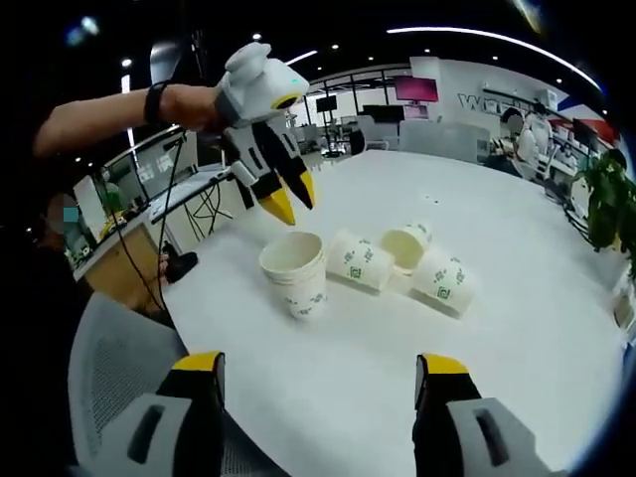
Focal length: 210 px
Input: How far is the surface at <200, 320> from where the picture was taken? In metres, please.
Output: 0.293m
Input: From the surface at <317, 136>, how far is the surface at <254, 85>? In metres, please.
Output: 5.497m
Input: Identify whichever of the surface at <451, 377> and the surface at <329, 172> lies farther from the camera.
Output: The surface at <329, 172>
Input: I need to know which is nearer the camera, the surface at <200, 126> or the surface at <254, 85>.
Output: The surface at <254, 85>
Input: How much more depth does the surface at <317, 136> have than the surface at <462, 123>? In metres, please.
Output: 2.002m
Input: Say how far the surface at <329, 172> is from the surface at <200, 126>. In metres, please.
Output: 0.676m
Input: Quick check: how far is the surface at <462, 123> from the surface at <451, 377>? In metres, please.
Output: 4.749m
